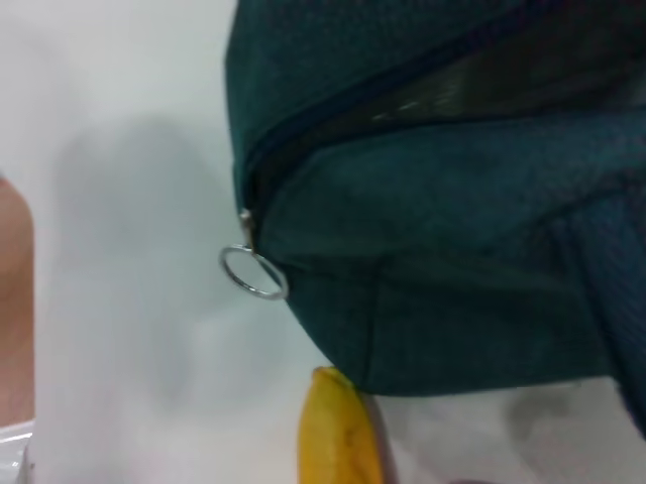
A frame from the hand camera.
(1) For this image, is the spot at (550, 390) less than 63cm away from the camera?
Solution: yes
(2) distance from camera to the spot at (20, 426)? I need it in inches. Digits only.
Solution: 11.4
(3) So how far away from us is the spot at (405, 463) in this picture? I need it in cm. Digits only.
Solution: 28.0
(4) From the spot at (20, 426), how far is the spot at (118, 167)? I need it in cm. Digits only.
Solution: 14.7
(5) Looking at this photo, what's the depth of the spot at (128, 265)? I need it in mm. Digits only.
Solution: 326
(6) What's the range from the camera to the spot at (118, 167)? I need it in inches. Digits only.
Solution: 14.0
